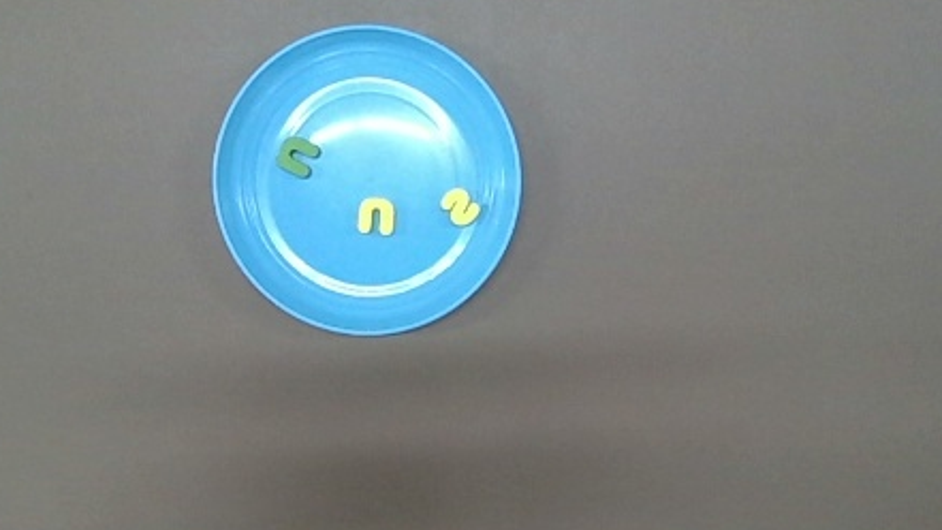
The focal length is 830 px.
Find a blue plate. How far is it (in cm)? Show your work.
Position in the image: (372, 84)
Edges: (212, 181), (522, 181)
Size in the image = 522 − 212 = 310 px
Real size ≈ 19.9 cm
Depth = focal length × real size ÷ size in the image = 830 × 19.9 ÷ 310 = 53.3 cm
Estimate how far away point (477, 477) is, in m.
0.577
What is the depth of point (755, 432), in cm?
57.0
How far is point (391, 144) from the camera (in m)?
0.546
